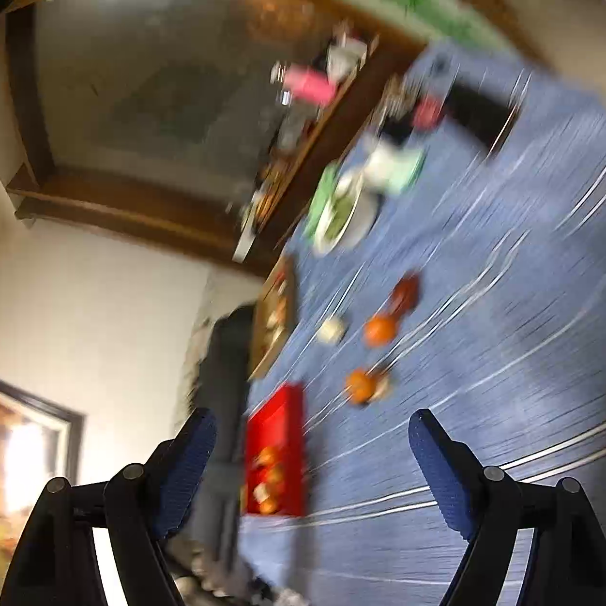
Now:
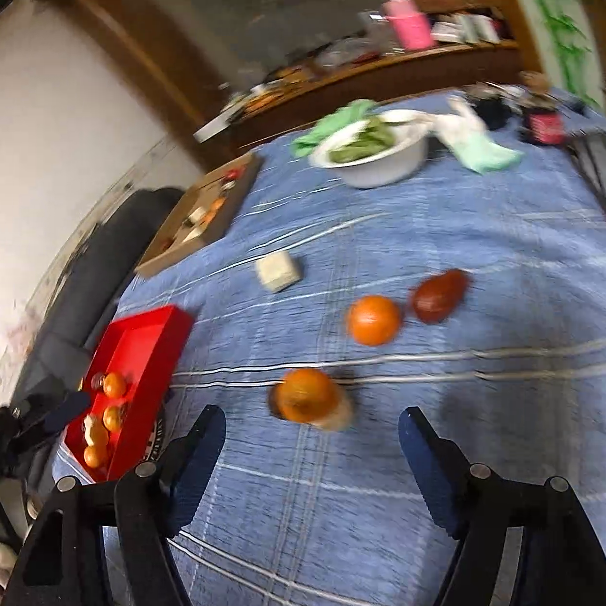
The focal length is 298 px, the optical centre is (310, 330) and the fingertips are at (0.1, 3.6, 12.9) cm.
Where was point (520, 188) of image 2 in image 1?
[430, 183]
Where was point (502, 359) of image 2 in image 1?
[450, 305]
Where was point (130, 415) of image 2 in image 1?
[287, 465]
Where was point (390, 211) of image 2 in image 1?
[371, 257]
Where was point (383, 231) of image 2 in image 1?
[372, 272]
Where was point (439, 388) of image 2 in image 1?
[427, 342]
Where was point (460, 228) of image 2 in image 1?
[404, 244]
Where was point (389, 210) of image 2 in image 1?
[370, 256]
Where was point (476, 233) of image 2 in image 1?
[413, 241]
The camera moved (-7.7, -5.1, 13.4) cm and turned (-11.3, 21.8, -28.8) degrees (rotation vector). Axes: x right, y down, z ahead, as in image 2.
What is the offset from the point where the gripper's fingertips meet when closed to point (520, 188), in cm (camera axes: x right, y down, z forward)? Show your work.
Same point in image 1: (430, 183)
Lens distortion: too large to triangulate
Depth ≈ 20.2 cm
Right of the camera ≈ 19.6 cm
Down from the camera ≈ -13.4 cm
From the fingertips = (right, down, depth) − fingertips = (19.6, -13.4, 20.2) − (0.1, 3.6, 12.9) = (19.5, -17.0, 7.3) cm
Would the fingertips close on that exact spot? no
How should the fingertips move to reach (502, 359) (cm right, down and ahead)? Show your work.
Same point in image 1: (450, 305)
Lens distortion: too large to triangulate
Depth ≈ 14.9 cm
Right of the camera ≈ 11.4 cm
Down from the camera ≈ 1.7 cm
From the fingertips = (right, down, depth) − fingertips = (11.4, 1.7, 14.9) − (0.1, 3.6, 12.9) = (11.3, -1.9, 2.0) cm
Would the fingertips close on that exact spot? no
